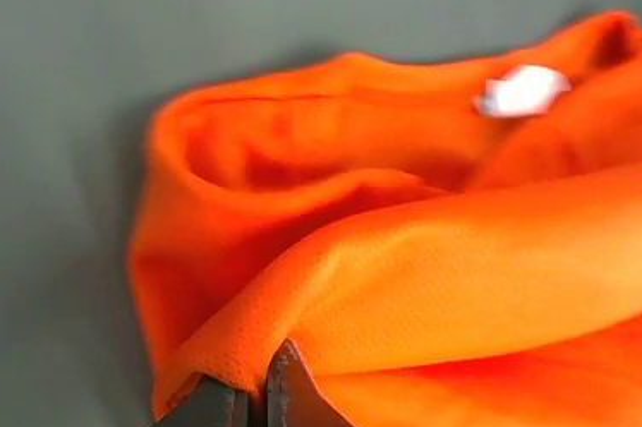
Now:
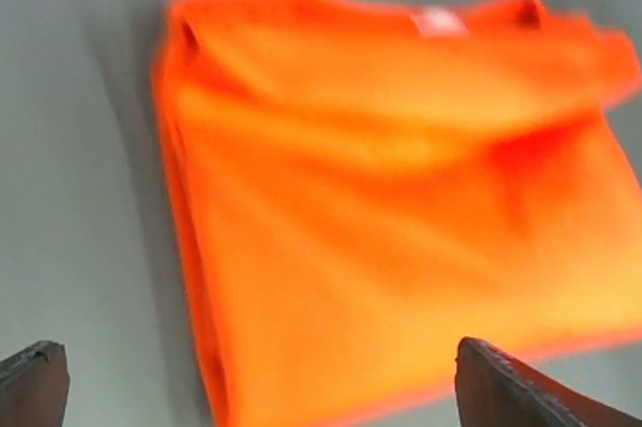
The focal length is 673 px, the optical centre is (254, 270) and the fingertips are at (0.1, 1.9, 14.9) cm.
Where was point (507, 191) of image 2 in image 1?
[630, 334]
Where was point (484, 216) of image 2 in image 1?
[614, 375]
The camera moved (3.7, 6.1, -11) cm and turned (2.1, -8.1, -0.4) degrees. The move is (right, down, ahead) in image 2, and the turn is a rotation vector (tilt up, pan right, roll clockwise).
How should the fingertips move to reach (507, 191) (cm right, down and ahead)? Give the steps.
Match in image 1: (630, 334)
Lens distortion: small
With the camera's turn undone = (630, 334) rotated by (-2.1, 8.1, 0.4) degrees = (768, 370)
Disparity in x = 768 − 507 = 261 px
Pixels from centre = 768 − 254 = 514 px
Depth = (focal length × move right − pixels from centre × move ahead) ÷ disparity = (673 × 3.7 − 514 × (-11)) ÷ 261 = (2490.1 − (-5654)) ÷ 261 = 8144.1 ÷ 261 = 31.2 cm
Right of the camera = (x − centre x) × depth ÷ focal length = (507 − 254) × 31.2 ÷ 673 = 11.7 cm
Down from the camera = (y − centre y) × depth ÷ focal length = (191 − 270) × 31.2 ÷ 673 = -3.7 cm
Offset = (right, down, depth) − fingertips = (11.7, -3.7, 31.2) − (0.1, 1.9, 14.9) = (11.6, -5.6, 16.3) cm
Would closing now pinch that exact spot? no
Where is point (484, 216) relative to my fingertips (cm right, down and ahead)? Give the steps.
Match in image 1: (614, 375)
Lens distortion: small
With the camera's turn undone = (614, 375) rotated by (-2.1, 8.1, 0.4) degrees = (750, 415)
Disparity in x = 750 − 484 = 266 px
Pixels from centre = 750 − 254 = 496 px
Depth = (focal length × move right − pixels from centre × move ahead) ÷ disparity = (673 × 3.7 − 496 × (-11)) ÷ 266 = (2490.1 − (-5456)) ÷ 266 = 7946.1 ÷ 266 = 29.9 cm
Right of the camera = (x − centre x) × depth ÷ focal length = (484 − 254) × 29.9 ÷ 673 = 10.2 cm
Down from the camera = (y − centre y) × depth ÷ focal length = (216 − 270) × 29.9 ÷ 673 = -2.4 cm
Offset = (right, down, depth) − fingertips = (10.2, -2.4, 29.9) − (0.1, 1.9, 14.9) = (10.1, -4.3, 15.0) cm
Would closing now pinch that exact spot? no
